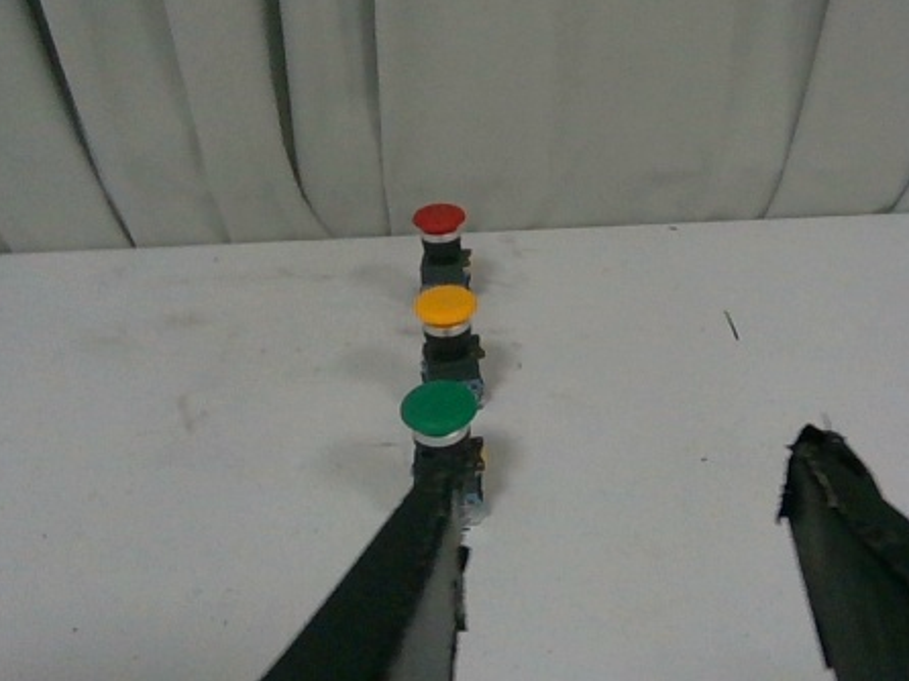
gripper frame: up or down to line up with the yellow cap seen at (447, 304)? down
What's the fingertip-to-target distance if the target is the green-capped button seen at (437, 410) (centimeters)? approx. 30.1cm
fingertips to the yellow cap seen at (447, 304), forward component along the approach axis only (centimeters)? approx. 33.2cm
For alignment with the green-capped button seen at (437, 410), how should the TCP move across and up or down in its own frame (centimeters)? left 5.1cm, then down 18.1cm
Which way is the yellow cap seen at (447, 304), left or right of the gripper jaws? left
